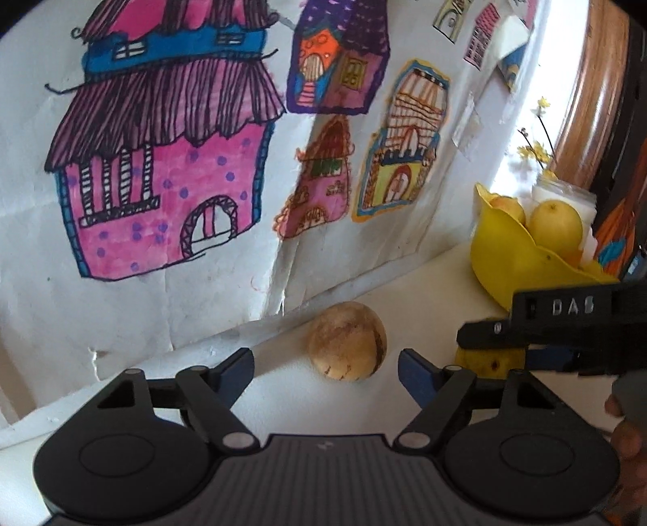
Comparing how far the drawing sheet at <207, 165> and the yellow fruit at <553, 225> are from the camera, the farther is the yellow fruit.
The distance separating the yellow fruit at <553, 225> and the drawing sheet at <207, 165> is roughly 25.4 centimeters.
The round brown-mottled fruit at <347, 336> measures 4.4 centimeters across.
